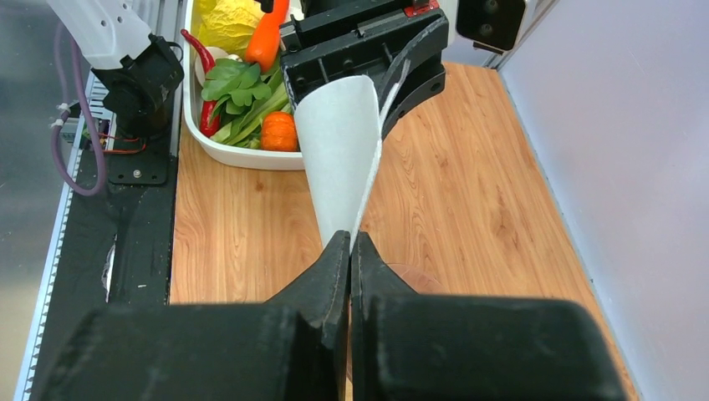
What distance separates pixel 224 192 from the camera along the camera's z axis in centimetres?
52.3

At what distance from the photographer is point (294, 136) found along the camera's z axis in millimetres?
520

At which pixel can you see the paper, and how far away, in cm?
(339, 158), 17.4 cm

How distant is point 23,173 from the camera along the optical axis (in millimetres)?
449

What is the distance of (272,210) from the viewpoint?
0.534 m

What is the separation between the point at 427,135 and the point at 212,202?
0.422 m

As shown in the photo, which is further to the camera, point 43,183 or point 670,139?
point 670,139

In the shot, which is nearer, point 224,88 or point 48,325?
point 48,325

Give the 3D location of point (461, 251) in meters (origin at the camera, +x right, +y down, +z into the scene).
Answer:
(0.188, 0.091, 0.607)

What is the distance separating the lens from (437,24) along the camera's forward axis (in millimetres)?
200

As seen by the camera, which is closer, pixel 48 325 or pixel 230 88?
pixel 48 325

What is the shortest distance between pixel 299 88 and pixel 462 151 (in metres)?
0.566

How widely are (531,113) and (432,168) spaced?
340 millimetres

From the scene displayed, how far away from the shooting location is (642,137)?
0.609 meters

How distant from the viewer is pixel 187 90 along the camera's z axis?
48.9 cm

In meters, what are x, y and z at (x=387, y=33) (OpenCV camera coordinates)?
(0.021, -0.094, 0.204)

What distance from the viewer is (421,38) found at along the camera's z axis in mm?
199

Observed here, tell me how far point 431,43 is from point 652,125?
0.604m
